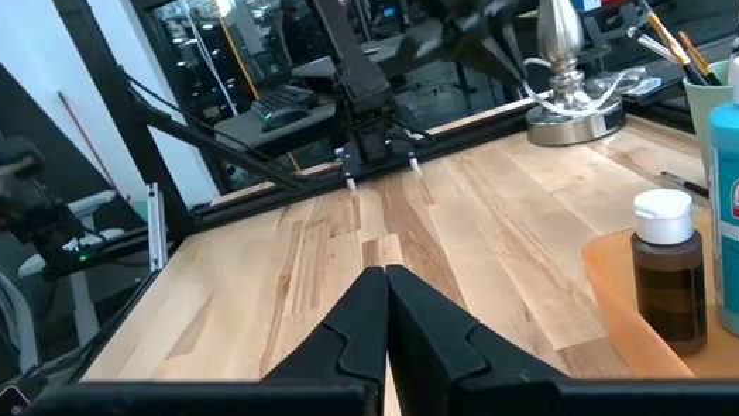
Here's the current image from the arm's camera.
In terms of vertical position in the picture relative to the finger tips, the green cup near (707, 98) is further up.
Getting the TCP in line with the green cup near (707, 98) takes 27 centimetres right and 1 centimetre up.
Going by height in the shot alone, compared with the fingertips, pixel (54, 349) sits lower.
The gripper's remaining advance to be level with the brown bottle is 13 centimetres.
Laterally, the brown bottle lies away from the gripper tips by 16 centimetres right.
